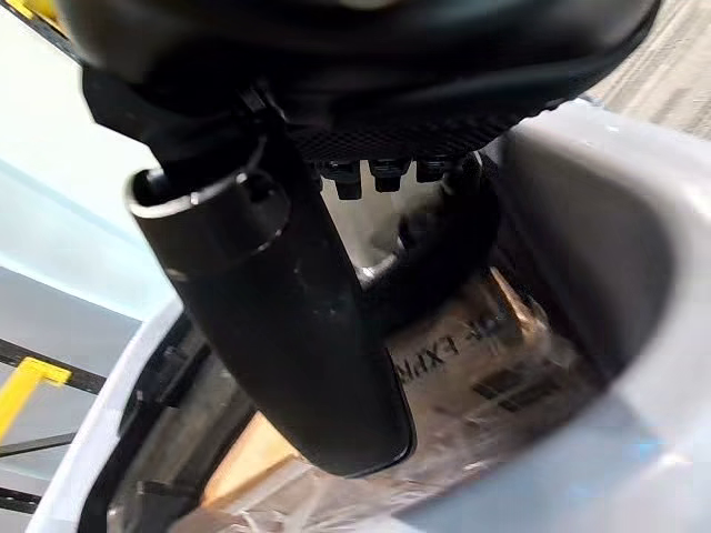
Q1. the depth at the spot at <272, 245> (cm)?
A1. ~6.0 centimeters

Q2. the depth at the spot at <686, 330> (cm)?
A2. ~9.2 centimeters

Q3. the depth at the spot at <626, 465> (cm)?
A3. ~8.3 centimeters

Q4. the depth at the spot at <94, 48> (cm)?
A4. ~4.5 centimeters

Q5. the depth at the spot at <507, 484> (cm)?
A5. ~9.3 centimeters

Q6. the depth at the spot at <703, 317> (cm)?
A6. ~9.2 centimeters

